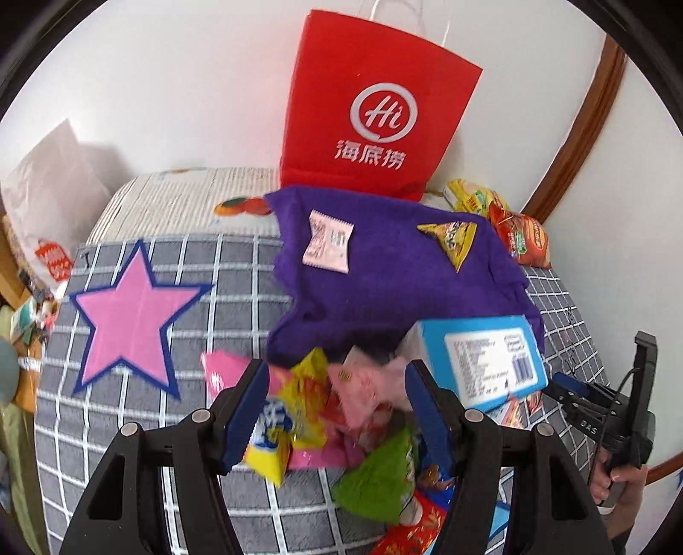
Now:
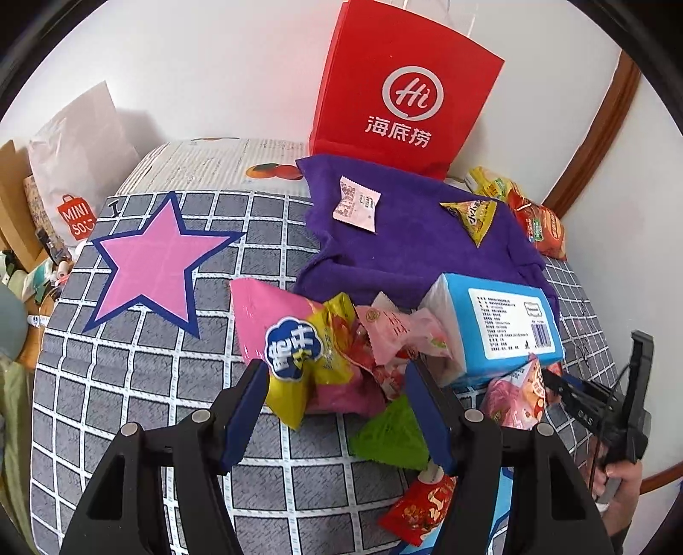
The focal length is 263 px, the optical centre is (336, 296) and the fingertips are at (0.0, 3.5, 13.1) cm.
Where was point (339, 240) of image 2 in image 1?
[310, 289]
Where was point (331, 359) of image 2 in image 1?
[303, 431]
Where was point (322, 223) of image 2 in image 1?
[292, 270]
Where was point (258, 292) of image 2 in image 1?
[228, 363]
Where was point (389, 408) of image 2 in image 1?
[368, 459]
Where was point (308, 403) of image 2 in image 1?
[289, 463]
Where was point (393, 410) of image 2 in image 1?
[371, 463]
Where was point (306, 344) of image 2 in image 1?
[278, 421]
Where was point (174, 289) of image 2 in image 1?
[152, 349]
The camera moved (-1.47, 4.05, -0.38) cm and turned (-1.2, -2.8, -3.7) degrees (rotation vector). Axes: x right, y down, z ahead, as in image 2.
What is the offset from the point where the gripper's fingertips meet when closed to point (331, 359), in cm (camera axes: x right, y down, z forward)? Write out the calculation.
Same point in image 1: (303, 431)
Lens distortion: too large to triangulate
Depth by eye ≈ 14.9 cm
Right of the camera = (x - centre x) * depth / focal length = (331 - 336) * 14.9 / 263 = -0.3 cm
Down from the camera = (y - centre y) * depth / focal length = (359 - 296) * 14.9 / 263 = 3.6 cm
From the fingertips = (right, down, depth) - fingertips = (-0.3, 3.6, 14.9) - (0.0, 3.5, 13.1) = (-0.3, 0.1, 1.8) cm
Between the fingers? no
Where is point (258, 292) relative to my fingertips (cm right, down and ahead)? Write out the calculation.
Same point in image 1: (228, 363)
Lens distortion: too large to triangulate
Depth by eye ≈ 16.0 cm
Right of the camera = (x - centre x) * depth / focal length = (258 - 336) * 16.0 / 263 = -4.7 cm
Down from the camera = (y - centre y) * depth / focal length = (292 - 296) * 16.0 / 263 = -0.2 cm
From the fingertips = (right, down, depth) - fingertips = (-4.7, -0.2, 16.0) - (0.0, 3.5, 13.1) = (-4.7, -3.7, 2.9) cm
Between the fingers? no
